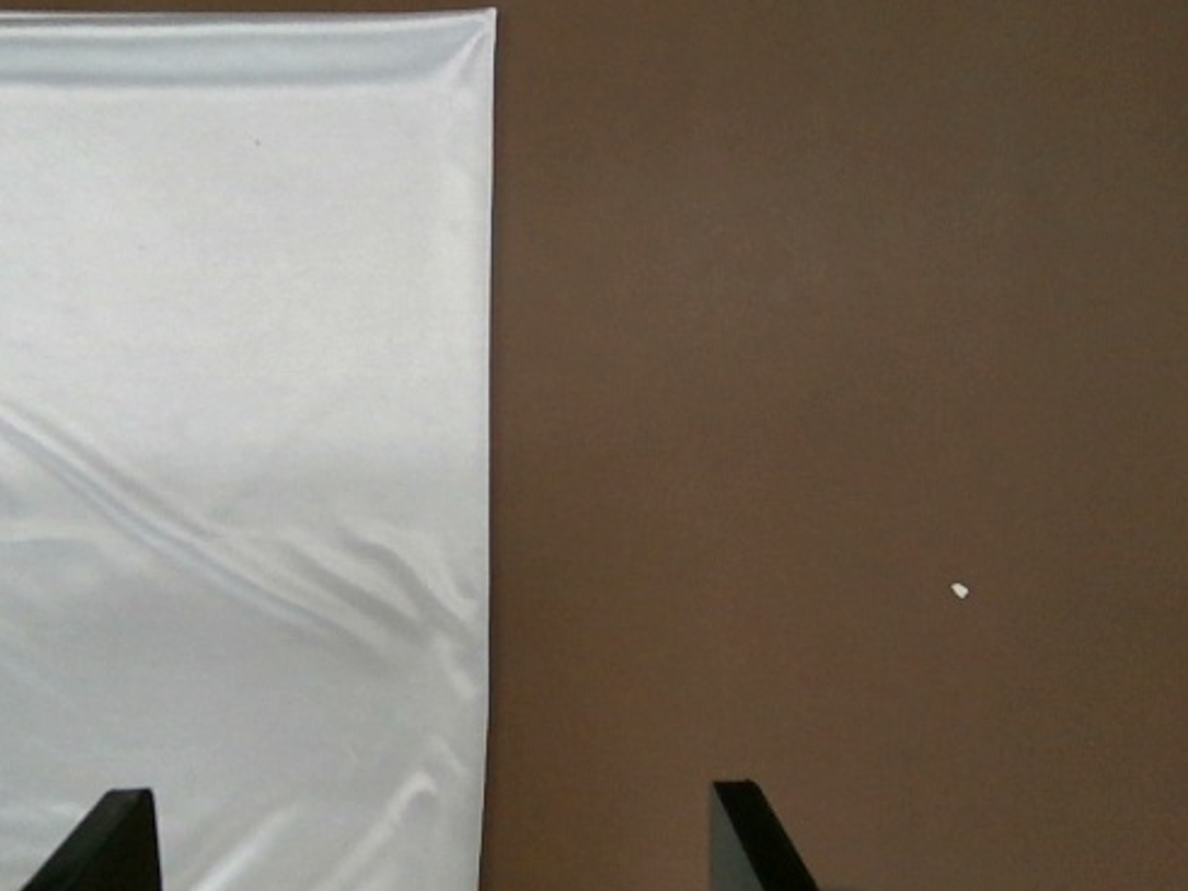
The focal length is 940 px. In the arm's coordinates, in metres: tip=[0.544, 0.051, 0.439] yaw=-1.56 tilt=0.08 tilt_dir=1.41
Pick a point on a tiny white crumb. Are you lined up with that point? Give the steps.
Tiny white crumb: at (961, 589)
Spot straight below the gripper: (524, 497)
Error right in the image ≈ 0.240 m
Error up in the image ≈ -0.054 m
Image right, in the arm's axes = (cos(yaw), sin(yaw)) = (cos(-1.56), sin(-1.56)) = (0.011, -1.000)
Image up, in the arm's axes = (-sin(yaw), cos(yaw)) = (1.000, 0.011)
Move = error right · image right + error up · image up = 0.240 · (0.011, -1.000) + (-0.054) · (1.000, 0.011) = (-0.051, -0.241) m
Target = tip + move = (0.544, 0.051) + (-0.051, -0.241) = (0.493, -0.190) m
Distance to move = √((-0.051)² + (-0.241)²) = 0.246 m
Lined up (within 0.02 m)? 0.246 ≥ 0.02, so no
